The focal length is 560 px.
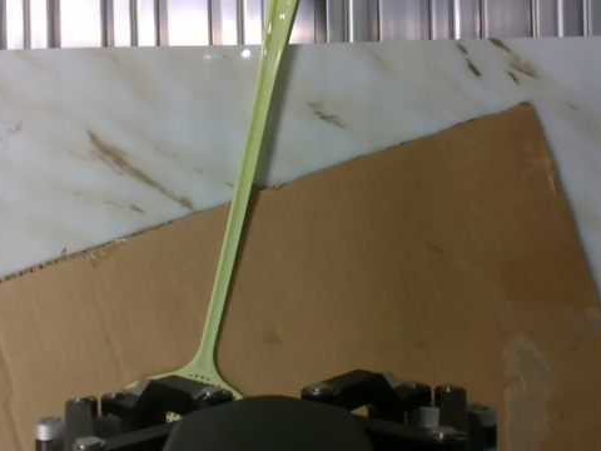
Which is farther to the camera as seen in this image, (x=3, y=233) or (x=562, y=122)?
(x=562, y=122)

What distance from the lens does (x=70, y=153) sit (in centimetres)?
41.1

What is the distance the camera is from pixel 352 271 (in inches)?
16.54

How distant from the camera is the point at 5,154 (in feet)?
1.339

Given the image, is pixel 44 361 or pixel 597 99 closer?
pixel 44 361

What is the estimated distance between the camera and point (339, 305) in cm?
42.0

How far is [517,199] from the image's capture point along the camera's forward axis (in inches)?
16.82

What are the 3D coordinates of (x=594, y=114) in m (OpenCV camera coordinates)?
(0.220, -0.083, 0.436)

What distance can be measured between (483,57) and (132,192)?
0.282 meters

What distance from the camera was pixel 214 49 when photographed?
418 mm

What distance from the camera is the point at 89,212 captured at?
1.353 ft

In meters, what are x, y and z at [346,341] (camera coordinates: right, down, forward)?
(0.034, 0.085, 0.420)

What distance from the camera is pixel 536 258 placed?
0.428 m

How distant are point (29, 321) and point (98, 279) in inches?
2.26

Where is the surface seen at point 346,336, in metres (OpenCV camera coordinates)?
(0.034, 0.082, 0.420)

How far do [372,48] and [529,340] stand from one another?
0.245m

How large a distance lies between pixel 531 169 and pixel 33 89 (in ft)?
1.223

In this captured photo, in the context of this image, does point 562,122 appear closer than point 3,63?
No

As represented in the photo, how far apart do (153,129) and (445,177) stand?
0.720ft

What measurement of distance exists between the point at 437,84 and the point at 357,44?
0.067 meters

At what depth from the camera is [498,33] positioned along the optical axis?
17.05 inches
